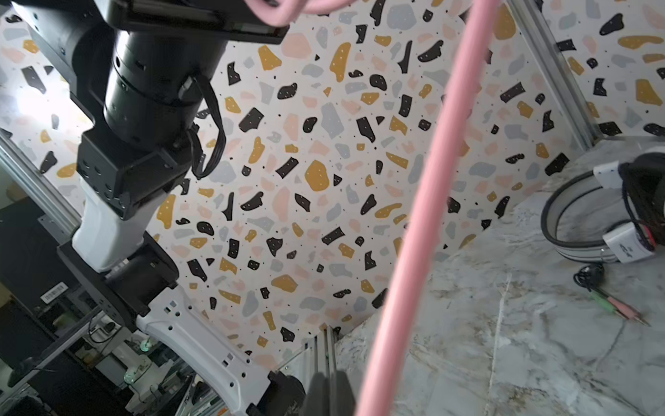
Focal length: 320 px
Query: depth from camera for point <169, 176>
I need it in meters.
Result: 0.275m
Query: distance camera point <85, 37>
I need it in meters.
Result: 0.199m
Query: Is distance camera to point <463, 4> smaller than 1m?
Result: yes
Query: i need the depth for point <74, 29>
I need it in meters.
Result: 0.198m
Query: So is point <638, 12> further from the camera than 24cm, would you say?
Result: yes
